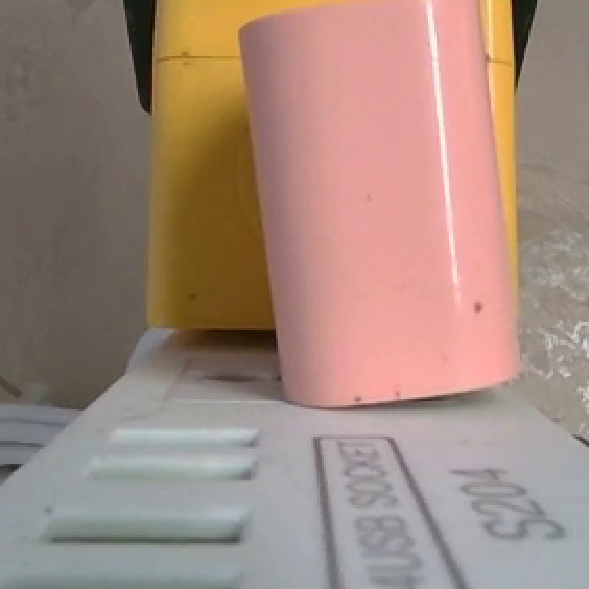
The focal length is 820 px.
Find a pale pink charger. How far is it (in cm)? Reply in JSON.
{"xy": [377, 191], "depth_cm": 8.4}
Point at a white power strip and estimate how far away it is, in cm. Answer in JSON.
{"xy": [429, 556], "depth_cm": 4.8}
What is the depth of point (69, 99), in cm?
43.1
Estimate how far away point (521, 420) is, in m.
0.082
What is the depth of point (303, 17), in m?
0.085
